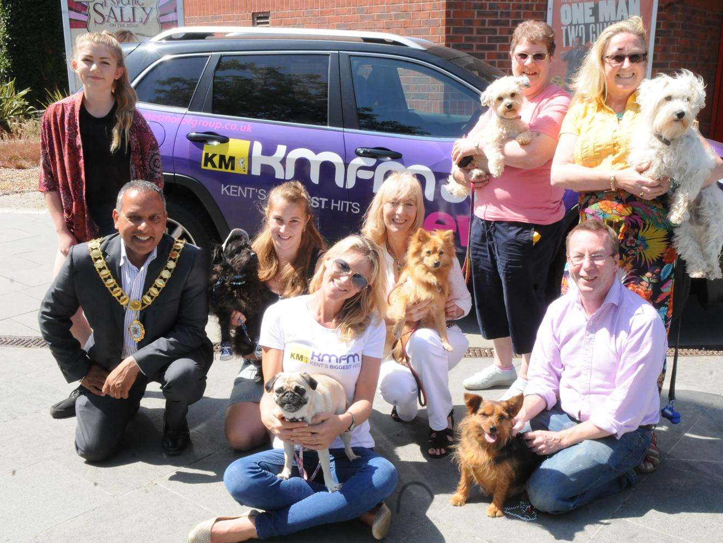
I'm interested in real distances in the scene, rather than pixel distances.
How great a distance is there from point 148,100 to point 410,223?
2874mm

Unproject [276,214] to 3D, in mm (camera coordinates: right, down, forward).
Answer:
(-446, -299, 3550)

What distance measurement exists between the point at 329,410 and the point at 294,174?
8.48 ft

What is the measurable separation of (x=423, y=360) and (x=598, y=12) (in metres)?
7.12

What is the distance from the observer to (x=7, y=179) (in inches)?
427

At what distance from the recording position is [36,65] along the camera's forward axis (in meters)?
15.6

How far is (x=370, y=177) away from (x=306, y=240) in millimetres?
1309

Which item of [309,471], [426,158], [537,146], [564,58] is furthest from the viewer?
[564,58]

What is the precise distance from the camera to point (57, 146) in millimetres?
3783

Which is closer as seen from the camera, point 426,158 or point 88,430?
point 88,430

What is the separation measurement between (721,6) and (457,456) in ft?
30.2

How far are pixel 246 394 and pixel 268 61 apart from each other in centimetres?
294

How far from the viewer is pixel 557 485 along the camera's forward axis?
9.32 ft

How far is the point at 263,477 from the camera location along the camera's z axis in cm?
272

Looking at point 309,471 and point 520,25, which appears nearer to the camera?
point 309,471

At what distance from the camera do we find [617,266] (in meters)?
2.98

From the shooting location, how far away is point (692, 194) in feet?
10.00

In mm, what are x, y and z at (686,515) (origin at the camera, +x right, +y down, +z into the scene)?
(1421, 1064, 2928)

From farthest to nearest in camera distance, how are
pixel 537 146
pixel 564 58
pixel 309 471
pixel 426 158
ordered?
pixel 564 58, pixel 426 158, pixel 537 146, pixel 309 471

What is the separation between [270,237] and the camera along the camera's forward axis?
366cm

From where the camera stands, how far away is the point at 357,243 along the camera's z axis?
3.04 meters

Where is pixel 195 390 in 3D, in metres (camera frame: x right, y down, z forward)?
(-0.85, 0.60, 3.45)

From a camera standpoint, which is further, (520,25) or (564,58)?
(564,58)
